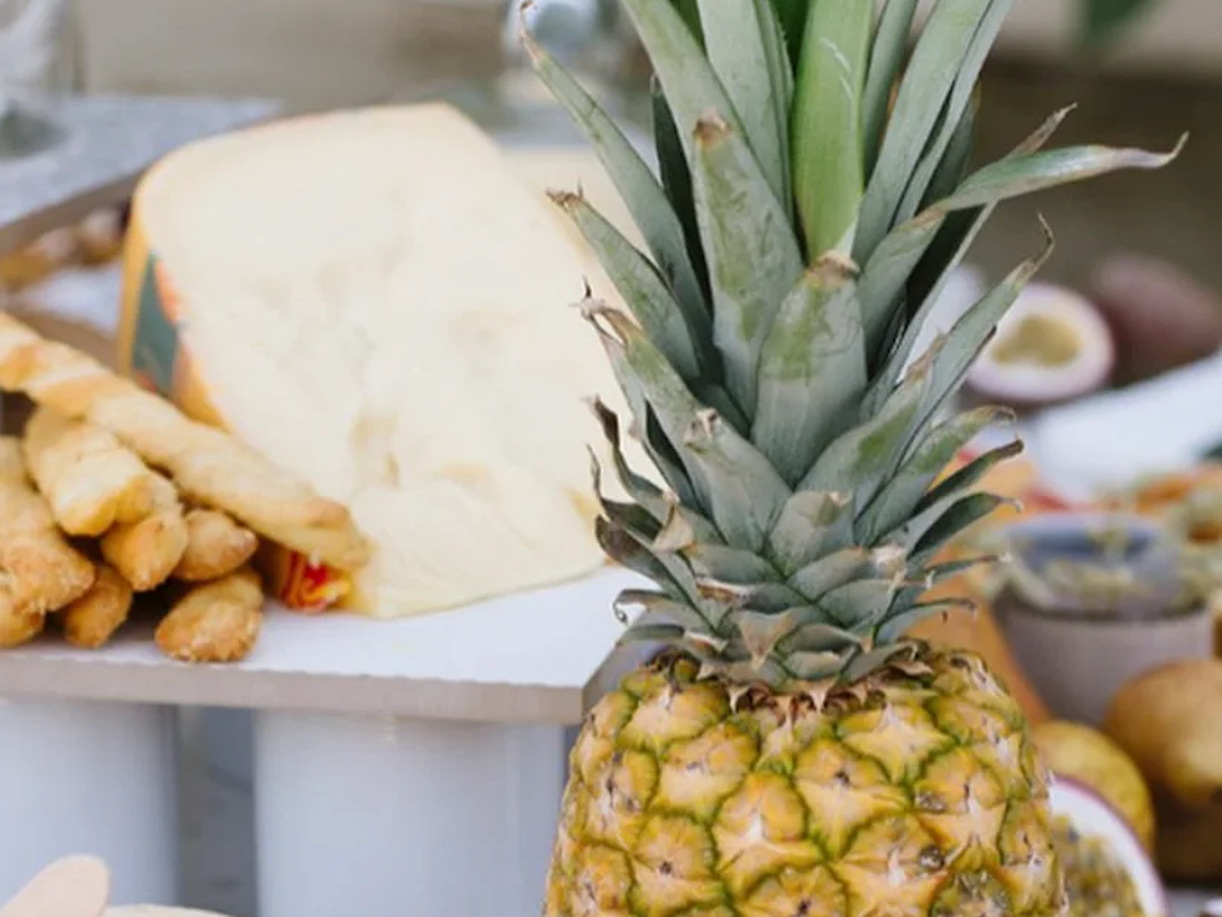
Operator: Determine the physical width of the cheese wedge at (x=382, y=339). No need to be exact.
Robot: about 16 centimetres
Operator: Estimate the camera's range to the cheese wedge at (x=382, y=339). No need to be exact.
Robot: about 104 centimetres
